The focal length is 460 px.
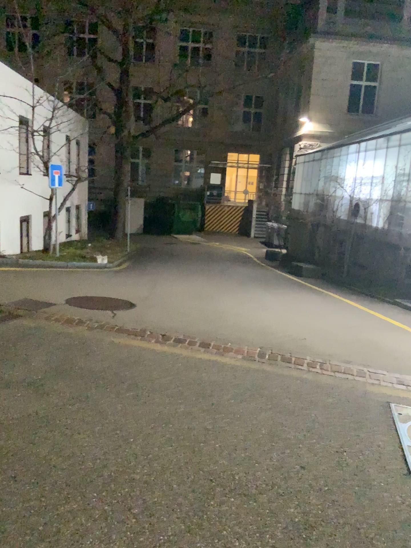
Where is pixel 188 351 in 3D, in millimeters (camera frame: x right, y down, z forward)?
(-172, 875, 4797)

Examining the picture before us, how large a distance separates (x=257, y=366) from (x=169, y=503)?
7.48 ft

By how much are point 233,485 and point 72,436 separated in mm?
1091

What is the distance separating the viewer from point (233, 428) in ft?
10.9

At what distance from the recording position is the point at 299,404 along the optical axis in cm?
382

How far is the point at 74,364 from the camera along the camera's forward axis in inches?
163

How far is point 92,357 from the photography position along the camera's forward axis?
14.3 ft

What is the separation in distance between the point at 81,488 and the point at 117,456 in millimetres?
358

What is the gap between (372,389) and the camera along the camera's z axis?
168 inches

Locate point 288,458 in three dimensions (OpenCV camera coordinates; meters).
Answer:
(0.56, 1.25, 3.01)

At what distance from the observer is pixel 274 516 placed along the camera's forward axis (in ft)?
8.02

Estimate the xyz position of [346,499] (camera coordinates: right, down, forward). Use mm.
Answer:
(824, 1338, 2641)

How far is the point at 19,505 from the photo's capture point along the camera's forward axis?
2.33 meters

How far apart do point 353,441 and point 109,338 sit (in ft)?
8.85

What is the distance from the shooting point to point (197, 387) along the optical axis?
3.97m

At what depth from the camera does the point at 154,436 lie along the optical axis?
3.10 meters
